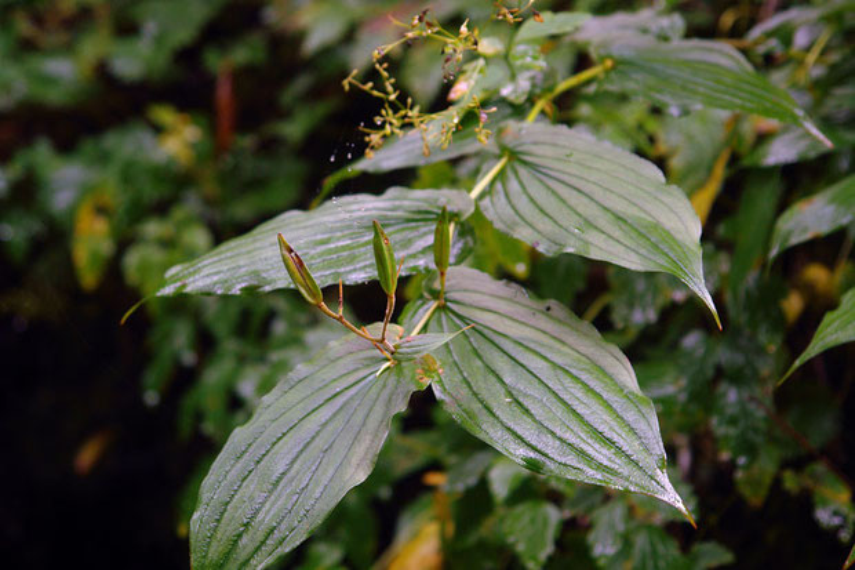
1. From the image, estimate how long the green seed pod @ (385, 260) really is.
2.1 centimetres
